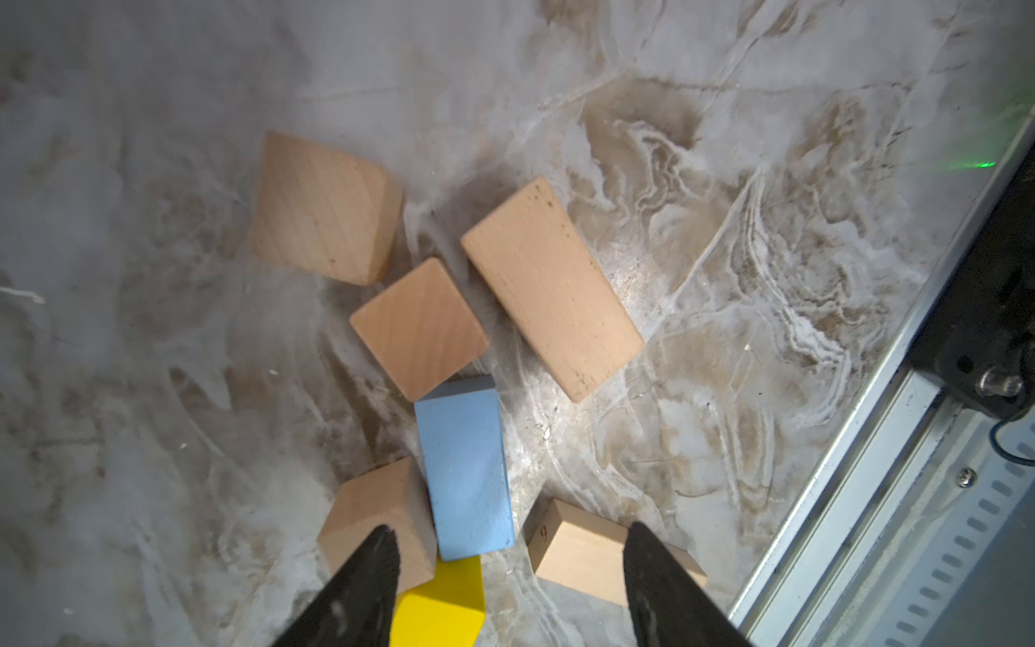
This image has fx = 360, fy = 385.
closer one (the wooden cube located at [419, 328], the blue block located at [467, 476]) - the wooden cube
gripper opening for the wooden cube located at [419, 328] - 3 cm
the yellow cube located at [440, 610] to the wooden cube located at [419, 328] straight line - 9 cm
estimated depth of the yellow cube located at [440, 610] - 12 cm
